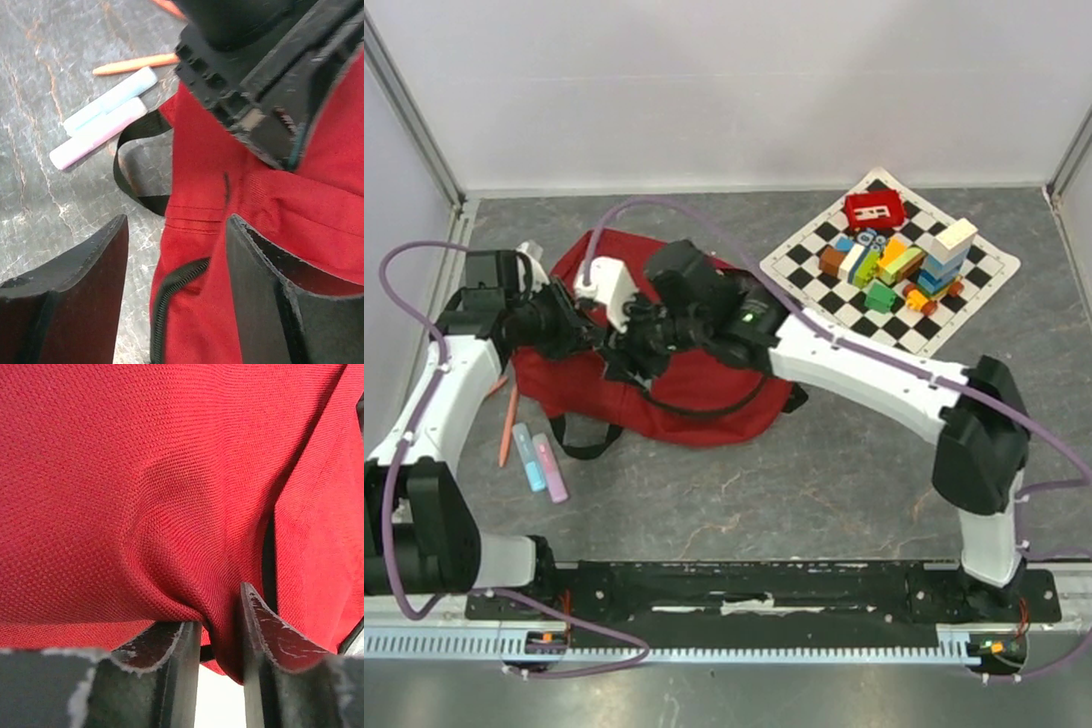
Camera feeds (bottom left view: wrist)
> does the tool need to go right to center on the student bag at [88, 478]
(a) Yes
(b) No
b
> What's the distance from my viewpoint to the student bag at [88, 478]?
(a) 17.6 cm
(b) 32.6 cm
(c) 5.2 cm
(d) 9.5 cm
d
